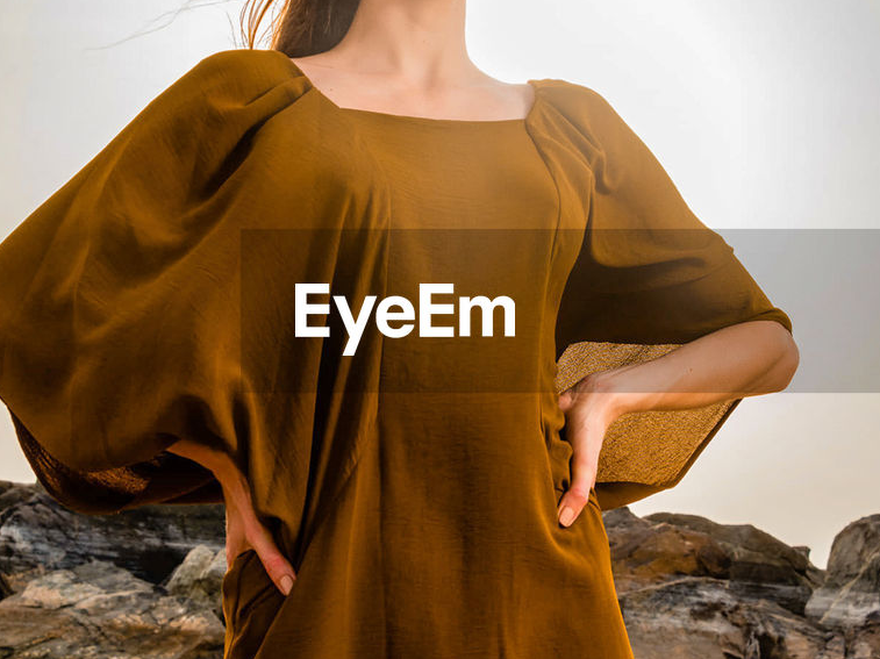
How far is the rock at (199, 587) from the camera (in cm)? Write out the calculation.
Opposite edges: (221, 546), (221, 621)
True size ≈ 35.7 cm
Size in pixels = 621 - 546 = 75 px
Focal length ≈ 1150 px
Depth = focal length × true size / size in pixels = 1150 × 35.7 / 75 = 547.4 cm
